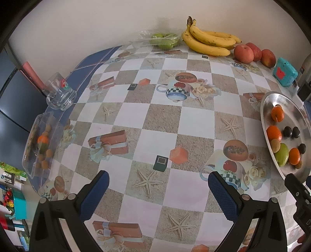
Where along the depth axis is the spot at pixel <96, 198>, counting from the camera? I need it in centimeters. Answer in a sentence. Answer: Along the camera's viewing axis, the spot at pixel <96, 198> is 7.6 centimeters out.
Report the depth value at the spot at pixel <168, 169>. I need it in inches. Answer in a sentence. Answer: From the viewpoint of this photo, the spot at pixel <168, 169> is 7.1 inches away.
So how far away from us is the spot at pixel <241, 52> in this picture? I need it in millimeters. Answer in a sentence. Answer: In this image, the depth of the spot at pixel <241, 52> is roughly 235 millimeters.
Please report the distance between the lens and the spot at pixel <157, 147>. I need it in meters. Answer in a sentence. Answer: From where the picture was taken, the spot at pixel <157, 147> is about 0.200 meters away.
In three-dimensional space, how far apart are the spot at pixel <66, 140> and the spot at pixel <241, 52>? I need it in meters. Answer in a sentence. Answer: Going straight from the spot at pixel <66, 140> to the spot at pixel <241, 52> covers 0.572 meters.
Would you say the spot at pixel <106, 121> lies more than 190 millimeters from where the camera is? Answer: Yes
